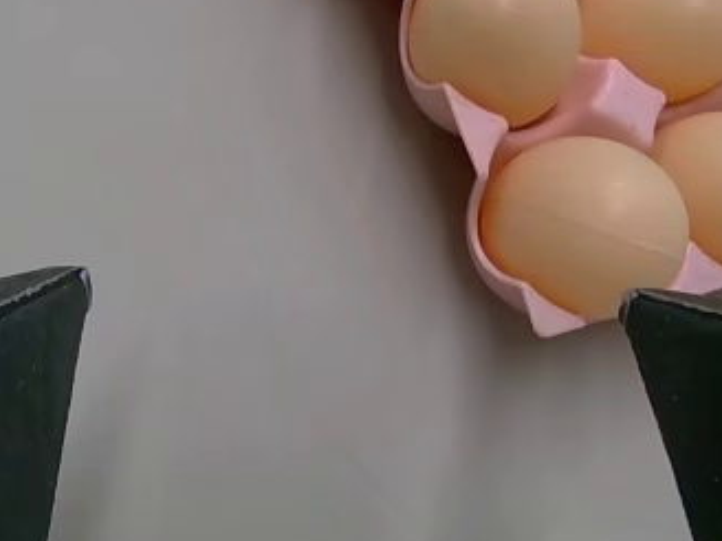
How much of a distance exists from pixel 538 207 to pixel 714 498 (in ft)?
0.32

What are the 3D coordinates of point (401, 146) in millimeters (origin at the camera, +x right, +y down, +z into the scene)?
(10, -31, 214)

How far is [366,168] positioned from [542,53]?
0.154ft

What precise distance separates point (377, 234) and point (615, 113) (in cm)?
6.0

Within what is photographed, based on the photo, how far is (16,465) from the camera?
0.07 m

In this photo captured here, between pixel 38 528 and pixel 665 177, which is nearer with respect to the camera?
pixel 38 528

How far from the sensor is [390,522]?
0.17 m

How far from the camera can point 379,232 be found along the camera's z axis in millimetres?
199

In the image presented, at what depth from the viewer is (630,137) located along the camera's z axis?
0.20 meters

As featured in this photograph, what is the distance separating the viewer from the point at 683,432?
0.308 feet

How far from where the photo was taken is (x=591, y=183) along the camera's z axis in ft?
0.58

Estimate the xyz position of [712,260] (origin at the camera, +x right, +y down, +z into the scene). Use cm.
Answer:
(7.9, -0.2, 20.2)

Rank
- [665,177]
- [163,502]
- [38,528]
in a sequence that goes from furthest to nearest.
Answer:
[665,177] → [163,502] → [38,528]

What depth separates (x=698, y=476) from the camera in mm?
91

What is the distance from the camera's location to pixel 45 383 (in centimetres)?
8.5

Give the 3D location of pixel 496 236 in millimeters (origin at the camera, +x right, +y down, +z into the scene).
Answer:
(28, -7, 186)

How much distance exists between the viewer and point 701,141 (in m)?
0.20

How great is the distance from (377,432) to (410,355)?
0.02 meters

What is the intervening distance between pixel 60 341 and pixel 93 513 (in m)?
0.07

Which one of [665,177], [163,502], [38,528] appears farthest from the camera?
[665,177]

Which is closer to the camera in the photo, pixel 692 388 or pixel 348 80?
pixel 692 388

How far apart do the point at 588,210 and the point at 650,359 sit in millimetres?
77
